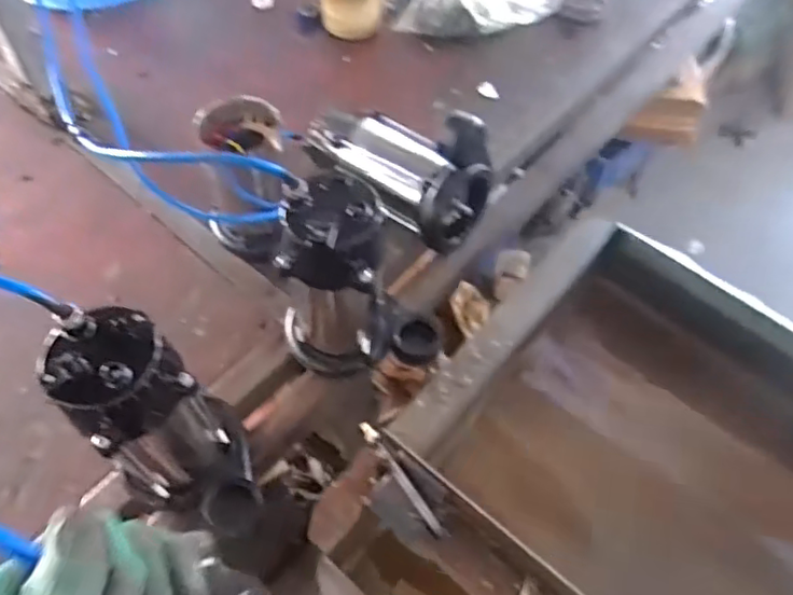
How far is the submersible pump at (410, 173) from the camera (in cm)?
78.3
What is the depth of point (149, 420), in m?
0.498
